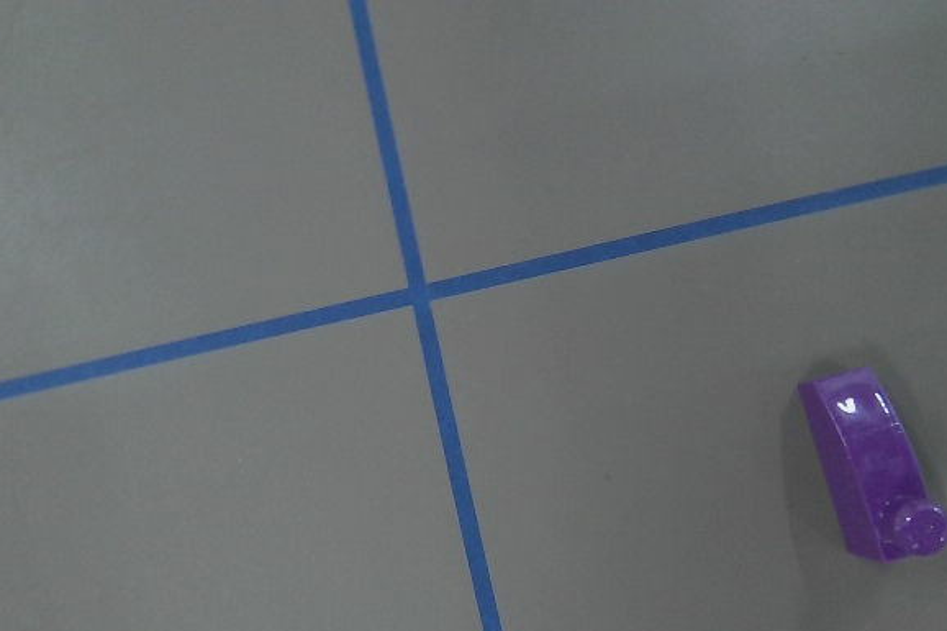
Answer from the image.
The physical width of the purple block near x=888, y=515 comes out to 1.7 inches.
